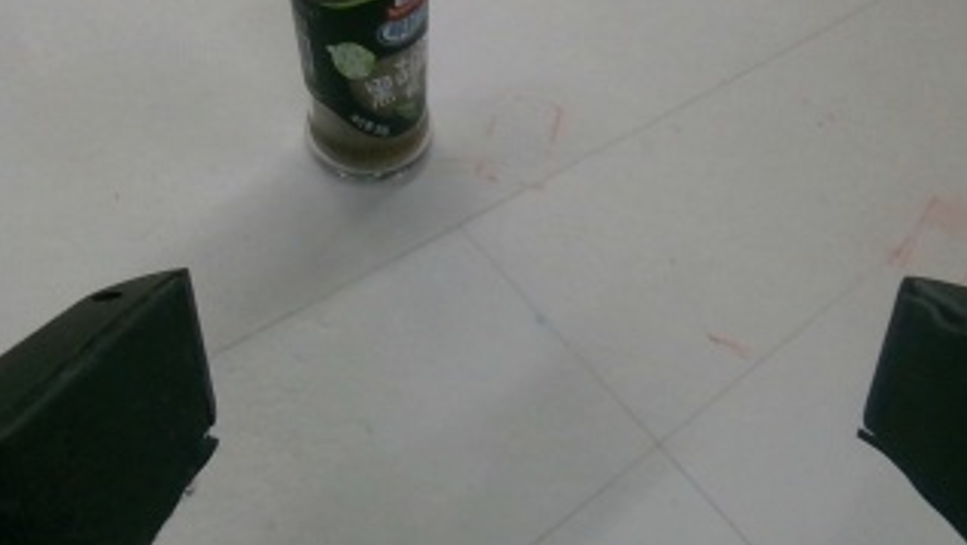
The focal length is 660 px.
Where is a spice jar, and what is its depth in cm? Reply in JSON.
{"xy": [363, 28], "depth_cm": 16.8}
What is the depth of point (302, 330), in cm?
18.8
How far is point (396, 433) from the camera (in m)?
0.175
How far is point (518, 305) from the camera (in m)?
0.199
